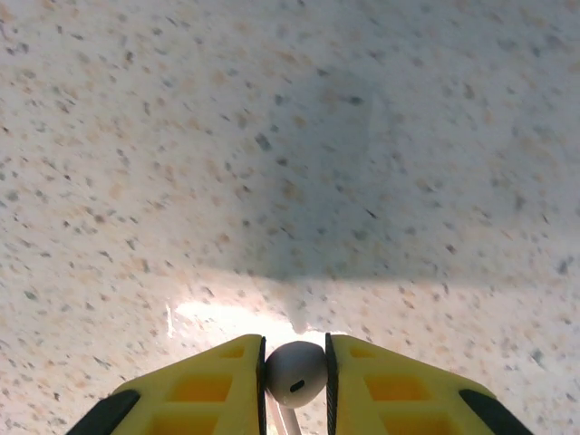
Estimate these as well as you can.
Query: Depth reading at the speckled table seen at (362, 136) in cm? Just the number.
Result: 10.1
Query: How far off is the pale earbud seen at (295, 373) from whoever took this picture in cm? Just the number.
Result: 8.8
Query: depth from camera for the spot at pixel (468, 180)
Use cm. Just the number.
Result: 10.2
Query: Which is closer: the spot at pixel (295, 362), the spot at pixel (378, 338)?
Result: spot at pixel (295, 362)
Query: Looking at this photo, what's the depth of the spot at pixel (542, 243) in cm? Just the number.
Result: 10.5
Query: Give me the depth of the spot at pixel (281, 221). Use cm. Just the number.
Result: 10.9
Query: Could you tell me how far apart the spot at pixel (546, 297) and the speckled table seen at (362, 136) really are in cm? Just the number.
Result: 7.7
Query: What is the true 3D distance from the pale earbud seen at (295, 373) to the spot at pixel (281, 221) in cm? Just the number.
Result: 4.4
